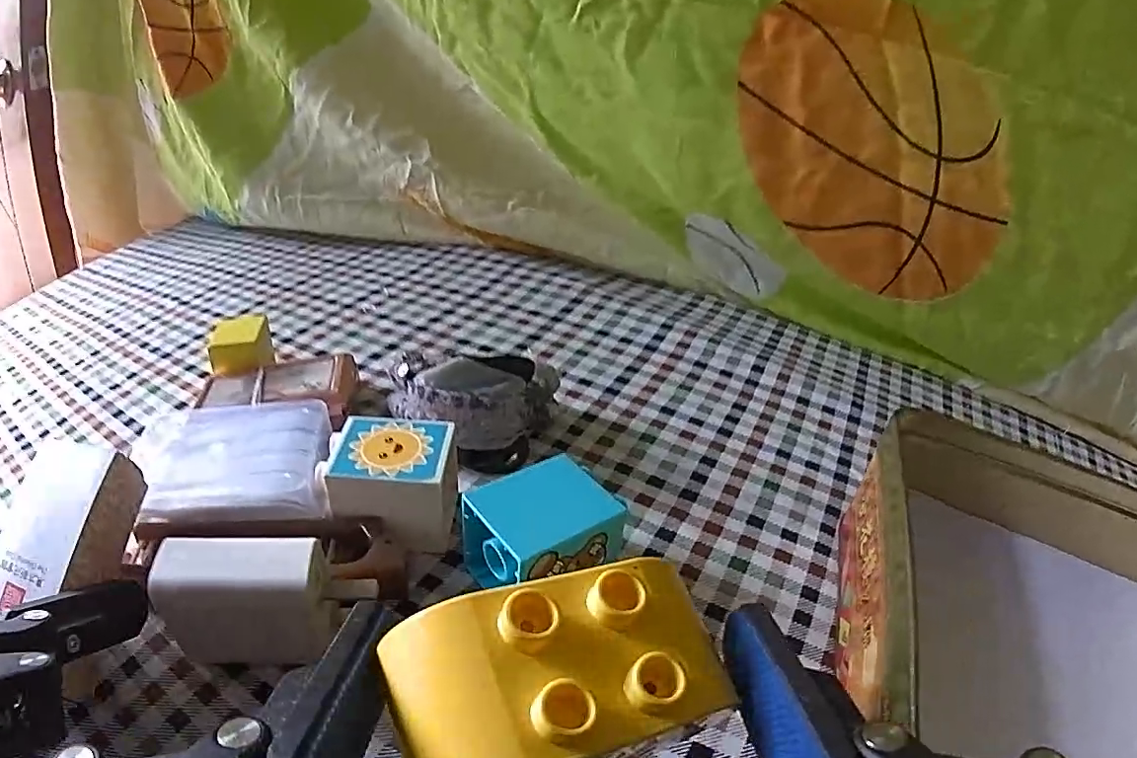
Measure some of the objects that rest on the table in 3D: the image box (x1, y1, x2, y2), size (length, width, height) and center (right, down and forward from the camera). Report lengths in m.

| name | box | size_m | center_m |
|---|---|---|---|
| white toy block | [324, 416, 458, 554] | [0.041, 0.031, 0.031] | [-0.055, 0.037, 0.190] |

